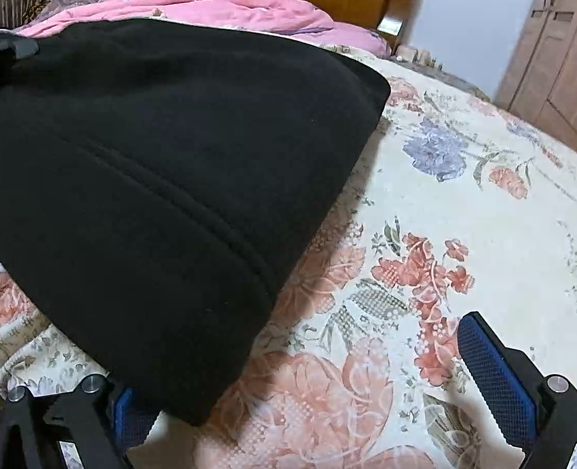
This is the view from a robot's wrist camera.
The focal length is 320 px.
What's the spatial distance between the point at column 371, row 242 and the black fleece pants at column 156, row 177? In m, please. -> 0.124
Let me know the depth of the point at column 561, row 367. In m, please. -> 0.124
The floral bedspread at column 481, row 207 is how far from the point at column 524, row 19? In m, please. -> 1.733
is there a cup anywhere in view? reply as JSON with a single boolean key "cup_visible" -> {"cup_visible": false}
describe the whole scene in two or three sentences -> A dark piece of clothing is held up over a bed covered with a floral-patterned sheet. Pink fabric lies at the far end of the bed, with a brown wooden panel at the upper right. Black and blue gripper fingers show at the bottom left and right edges.
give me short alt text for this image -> Dark garment hanging over a floral bedspread, seen from a gripper camera.
